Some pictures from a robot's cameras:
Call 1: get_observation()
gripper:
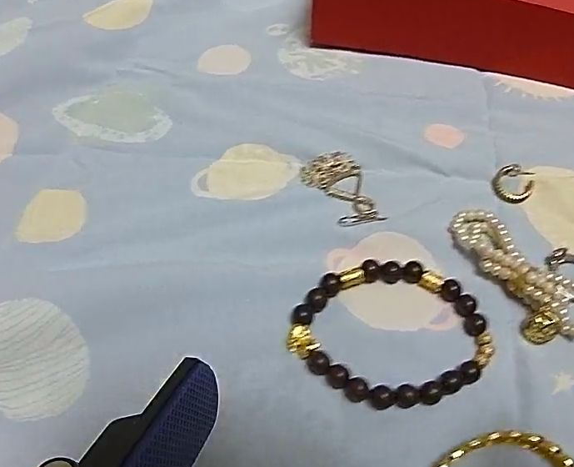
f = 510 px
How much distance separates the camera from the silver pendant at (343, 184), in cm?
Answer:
21.3
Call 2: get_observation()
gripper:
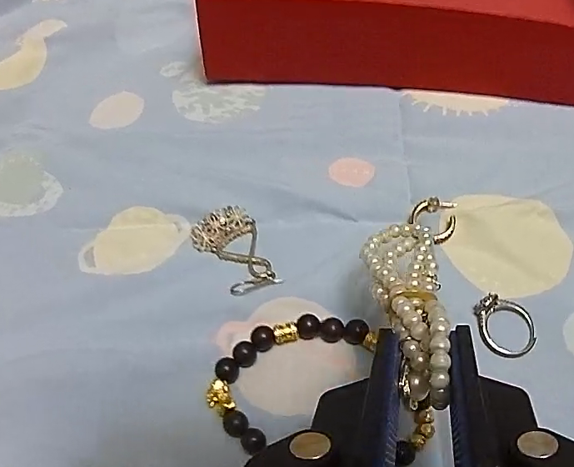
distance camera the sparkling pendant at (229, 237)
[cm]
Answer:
19.4
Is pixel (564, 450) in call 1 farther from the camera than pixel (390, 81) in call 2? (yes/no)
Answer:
No
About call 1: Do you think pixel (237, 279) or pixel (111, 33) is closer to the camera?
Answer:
pixel (237, 279)
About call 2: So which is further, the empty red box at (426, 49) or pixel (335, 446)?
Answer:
empty red box at (426, 49)
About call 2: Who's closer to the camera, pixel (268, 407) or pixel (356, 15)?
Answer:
pixel (268, 407)
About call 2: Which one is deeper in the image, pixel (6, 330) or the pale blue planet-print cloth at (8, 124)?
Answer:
pale blue planet-print cloth at (8, 124)
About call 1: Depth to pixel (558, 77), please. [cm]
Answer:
24.5
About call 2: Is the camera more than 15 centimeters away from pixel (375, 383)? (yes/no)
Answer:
No
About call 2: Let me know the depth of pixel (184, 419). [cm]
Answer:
15.3
